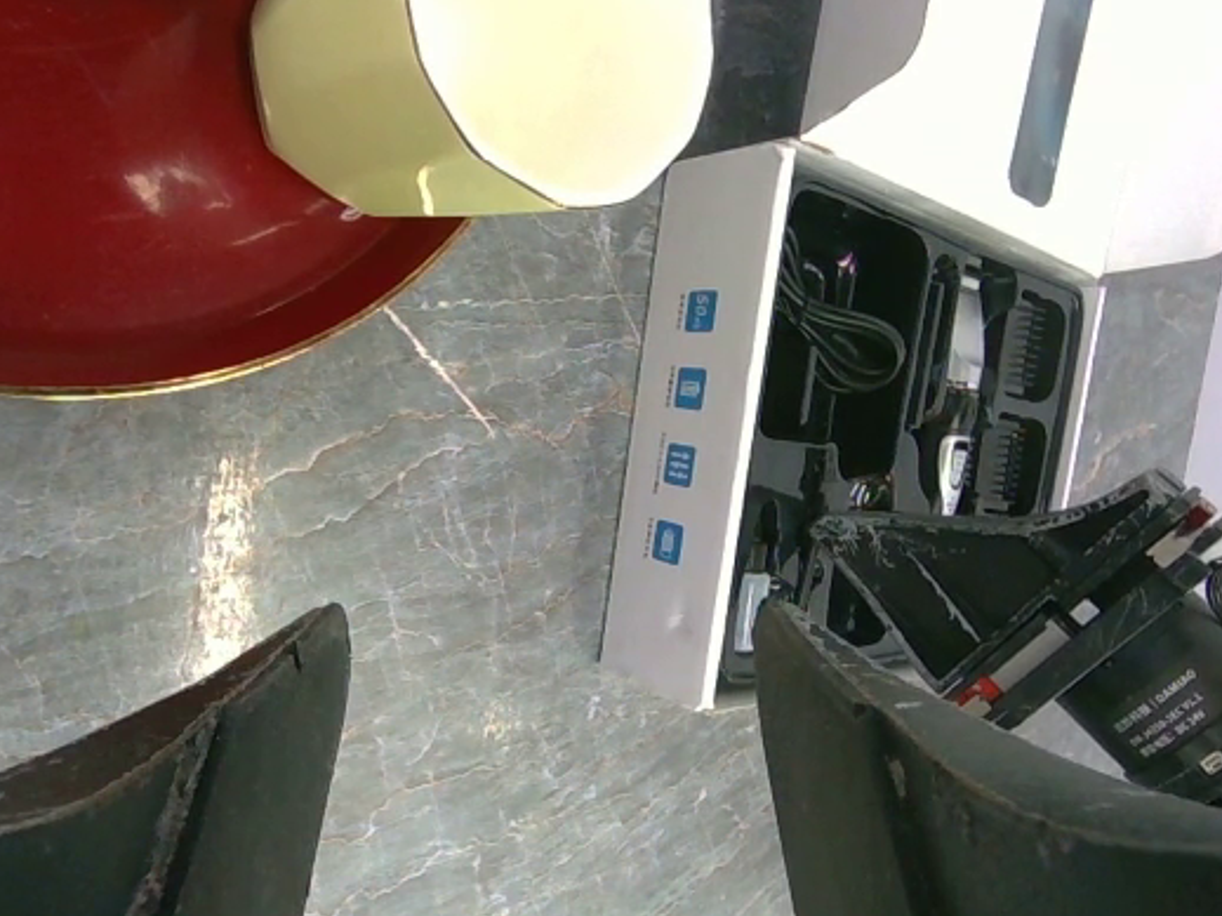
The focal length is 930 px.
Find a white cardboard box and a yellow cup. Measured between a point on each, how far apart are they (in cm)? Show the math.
White cardboard box: at (1187, 29), depth ≈ 43.2 cm
Yellow cup: at (443, 74), depth ≈ 17.4 cm
Gap in the image plane ≈ 35.0 cm
Depth gap = 43.2 − 17.4 = 25.8 cm
Straight-line distance = √(gap in the image plane² + depth gap²) = √(35.0² + 25.8²) = 43.5 cm
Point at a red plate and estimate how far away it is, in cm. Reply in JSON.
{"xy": [45, 203], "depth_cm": 23.4}
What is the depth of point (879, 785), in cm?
8.9
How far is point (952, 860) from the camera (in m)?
0.073
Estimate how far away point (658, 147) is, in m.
0.210
